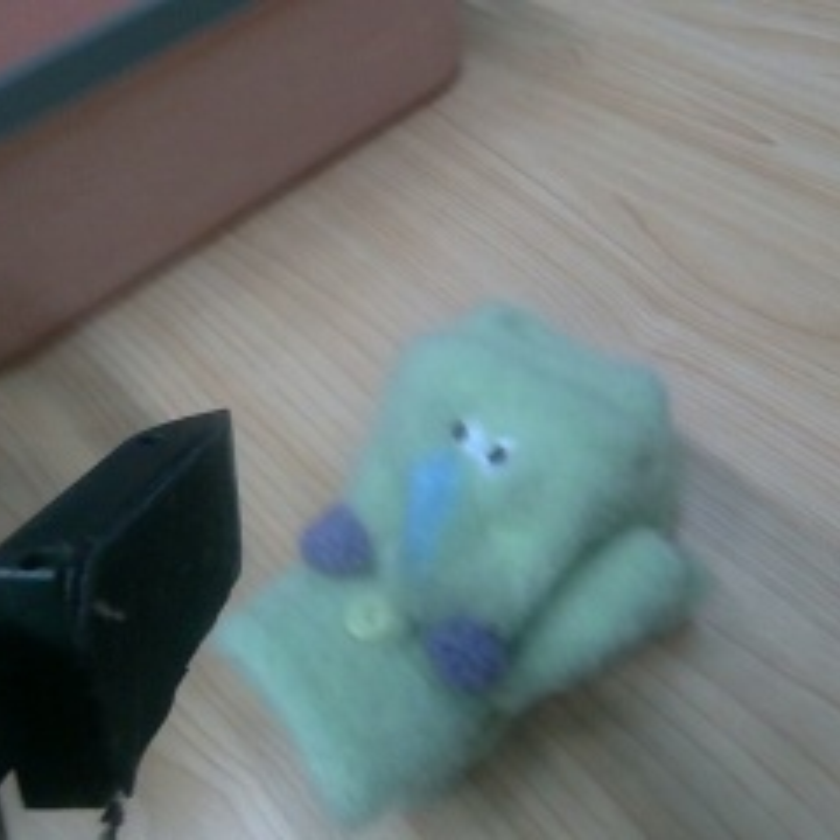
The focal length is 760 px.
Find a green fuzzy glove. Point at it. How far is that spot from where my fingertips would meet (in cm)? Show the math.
Where the fingertips would meet: pixel (528, 463), depth ≈ 11.2 cm
Green fuzzy glove: pixel (491, 572), depth ≈ 15.9 cm
Forward = object depth − fingertip depth = 15.9 − 11.2 = 4.7 cm
Right of the fingertips ≈ -0.4 cm
Down from the fingertips ≈ 2.5 cm
Straight-line distance = √(forward² + right² + down²) = √(4.7² + (-0.4)² + 2.5²) = 5.3 cm
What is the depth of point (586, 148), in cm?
29.2
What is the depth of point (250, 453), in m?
0.235
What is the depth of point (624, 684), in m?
0.182
